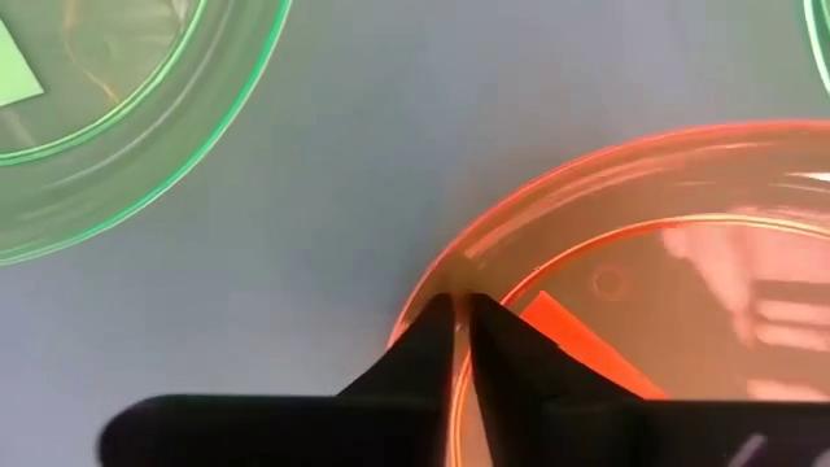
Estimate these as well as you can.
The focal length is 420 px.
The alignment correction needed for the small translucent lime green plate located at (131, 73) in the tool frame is 2.7 inches left and 2.3 inches up.
